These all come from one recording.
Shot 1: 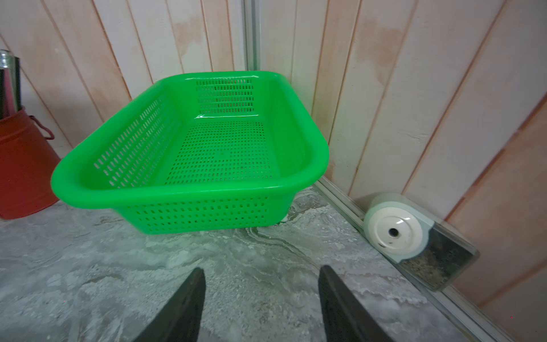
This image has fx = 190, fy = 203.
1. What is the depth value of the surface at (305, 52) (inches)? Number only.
13.4
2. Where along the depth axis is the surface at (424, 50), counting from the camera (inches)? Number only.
7.8
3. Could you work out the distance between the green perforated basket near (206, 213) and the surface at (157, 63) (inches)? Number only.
14.5
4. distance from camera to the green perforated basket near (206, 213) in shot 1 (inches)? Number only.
7.9
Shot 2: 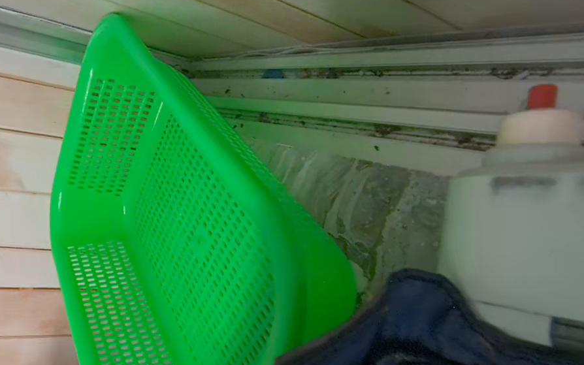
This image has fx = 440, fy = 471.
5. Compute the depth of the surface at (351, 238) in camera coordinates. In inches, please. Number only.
12.3
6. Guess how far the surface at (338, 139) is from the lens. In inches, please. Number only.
13.9
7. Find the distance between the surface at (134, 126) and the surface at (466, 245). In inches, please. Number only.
14.9
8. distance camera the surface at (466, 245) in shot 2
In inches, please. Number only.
7.8
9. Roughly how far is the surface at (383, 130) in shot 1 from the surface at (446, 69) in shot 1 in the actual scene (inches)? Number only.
3.3
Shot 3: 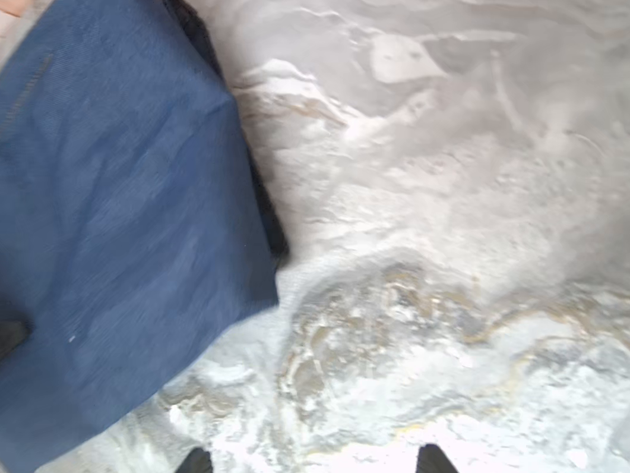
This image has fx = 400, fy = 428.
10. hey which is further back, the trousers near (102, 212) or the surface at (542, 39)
trousers near (102, 212)
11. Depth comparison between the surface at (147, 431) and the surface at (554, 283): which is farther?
surface at (147, 431)
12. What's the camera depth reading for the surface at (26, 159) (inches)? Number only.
11.1
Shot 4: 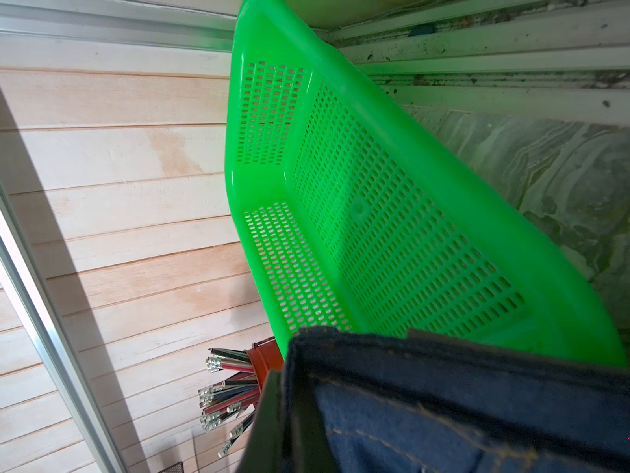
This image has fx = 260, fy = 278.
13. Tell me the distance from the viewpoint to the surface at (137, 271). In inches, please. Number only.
15.3
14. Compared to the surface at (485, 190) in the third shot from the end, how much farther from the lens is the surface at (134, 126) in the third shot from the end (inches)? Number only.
11.1
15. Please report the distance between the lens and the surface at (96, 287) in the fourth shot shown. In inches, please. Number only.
14.4
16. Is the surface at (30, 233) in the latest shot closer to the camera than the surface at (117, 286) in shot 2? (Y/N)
Y.
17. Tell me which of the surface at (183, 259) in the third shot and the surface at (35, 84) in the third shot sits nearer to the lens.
surface at (183, 259) in the third shot
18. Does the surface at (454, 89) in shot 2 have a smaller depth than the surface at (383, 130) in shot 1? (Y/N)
N.
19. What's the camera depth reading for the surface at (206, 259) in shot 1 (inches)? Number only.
8.5
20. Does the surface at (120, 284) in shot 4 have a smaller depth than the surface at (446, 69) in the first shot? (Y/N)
N.
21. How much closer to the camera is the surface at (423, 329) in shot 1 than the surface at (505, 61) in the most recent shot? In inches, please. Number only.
1.0
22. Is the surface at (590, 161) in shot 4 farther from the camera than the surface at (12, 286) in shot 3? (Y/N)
N.
